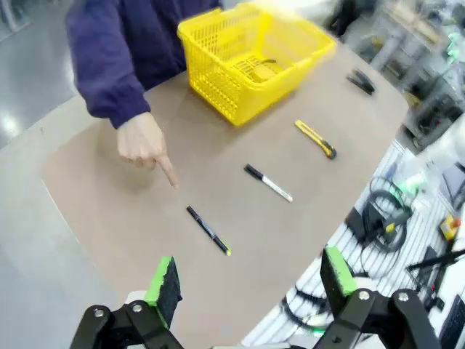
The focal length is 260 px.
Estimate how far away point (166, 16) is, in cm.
56.9
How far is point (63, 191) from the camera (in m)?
0.503
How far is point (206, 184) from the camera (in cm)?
57.7
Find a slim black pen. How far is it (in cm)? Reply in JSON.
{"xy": [208, 231], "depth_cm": 52.7}
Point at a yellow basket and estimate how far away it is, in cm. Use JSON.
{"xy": [219, 80], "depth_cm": 54.3}
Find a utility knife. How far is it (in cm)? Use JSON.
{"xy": [316, 138], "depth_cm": 68.6}
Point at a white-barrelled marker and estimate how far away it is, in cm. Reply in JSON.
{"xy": [268, 183], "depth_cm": 60.0}
